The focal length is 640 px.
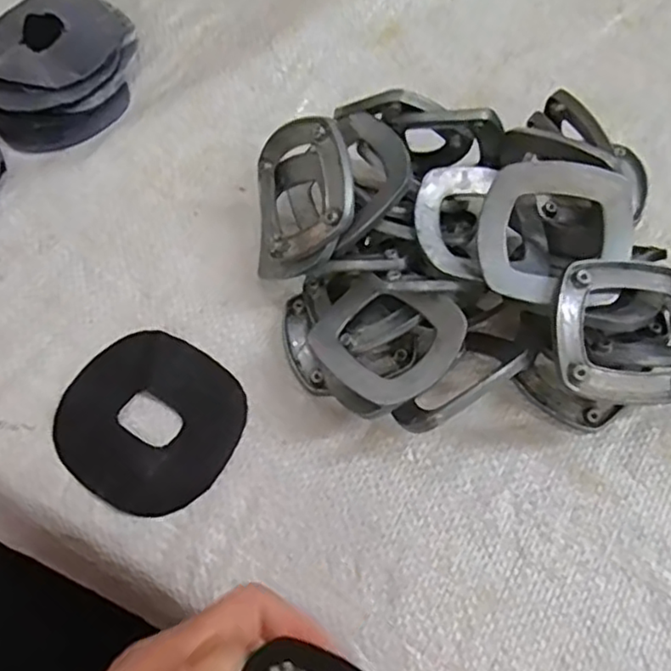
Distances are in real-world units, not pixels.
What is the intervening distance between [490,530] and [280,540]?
90mm

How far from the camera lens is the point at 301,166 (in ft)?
1.002

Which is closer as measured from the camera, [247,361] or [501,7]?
[247,361]

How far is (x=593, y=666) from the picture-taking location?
0.834ft

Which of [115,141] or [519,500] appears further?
[115,141]

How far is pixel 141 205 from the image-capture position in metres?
0.343

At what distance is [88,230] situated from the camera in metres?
0.338

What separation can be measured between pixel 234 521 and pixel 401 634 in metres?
0.083

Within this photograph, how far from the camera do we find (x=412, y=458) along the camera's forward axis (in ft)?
0.947

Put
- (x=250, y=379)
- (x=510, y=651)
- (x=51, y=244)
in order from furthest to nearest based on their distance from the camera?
(x=51, y=244)
(x=250, y=379)
(x=510, y=651)

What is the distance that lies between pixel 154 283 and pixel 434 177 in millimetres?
148

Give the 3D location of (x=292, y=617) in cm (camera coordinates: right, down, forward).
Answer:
(-1.4, 9.2, 21.0)

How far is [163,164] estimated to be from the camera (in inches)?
13.88

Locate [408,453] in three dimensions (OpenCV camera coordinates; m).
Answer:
(0.033, 0.053, 0.289)

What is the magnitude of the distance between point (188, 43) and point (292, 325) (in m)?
0.203

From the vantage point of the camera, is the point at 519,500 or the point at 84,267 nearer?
the point at 519,500

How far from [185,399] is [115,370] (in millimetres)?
36

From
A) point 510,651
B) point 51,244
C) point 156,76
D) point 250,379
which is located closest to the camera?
point 510,651

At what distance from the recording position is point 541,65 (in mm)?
381

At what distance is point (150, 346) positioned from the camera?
1.010 ft

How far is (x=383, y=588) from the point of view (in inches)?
10.48

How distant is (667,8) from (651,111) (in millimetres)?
81

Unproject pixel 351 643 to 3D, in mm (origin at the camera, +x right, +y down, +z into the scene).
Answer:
(6, 123, 258)
